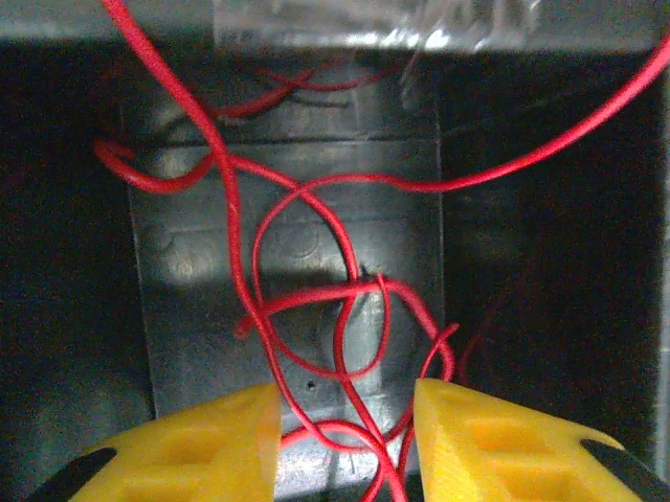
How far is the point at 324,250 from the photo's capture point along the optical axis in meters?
0.129

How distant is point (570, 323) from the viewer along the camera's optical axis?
84mm

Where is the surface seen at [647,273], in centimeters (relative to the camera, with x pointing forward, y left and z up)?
(6.7, -5.1, -0.4)

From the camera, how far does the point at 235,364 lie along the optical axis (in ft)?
0.417

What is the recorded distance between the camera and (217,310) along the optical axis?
124 mm

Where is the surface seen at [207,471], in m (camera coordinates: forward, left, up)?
(0.059, 0.019, -0.032)

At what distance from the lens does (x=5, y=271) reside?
0.206 feet

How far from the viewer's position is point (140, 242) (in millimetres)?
117

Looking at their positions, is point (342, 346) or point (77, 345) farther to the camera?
point (342, 346)

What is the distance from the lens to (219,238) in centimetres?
12.2

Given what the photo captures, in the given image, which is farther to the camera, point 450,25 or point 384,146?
point 384,146

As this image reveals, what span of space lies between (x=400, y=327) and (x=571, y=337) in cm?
6.1

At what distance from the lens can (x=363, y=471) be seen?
141 mm

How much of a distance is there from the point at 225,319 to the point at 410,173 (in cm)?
7.5

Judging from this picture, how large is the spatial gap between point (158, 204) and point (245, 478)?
81mm

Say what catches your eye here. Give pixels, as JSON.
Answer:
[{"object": "red cables", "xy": [314, 282]}]

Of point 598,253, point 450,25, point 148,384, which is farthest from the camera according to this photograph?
point 148,384

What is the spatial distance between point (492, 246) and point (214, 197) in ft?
0.263
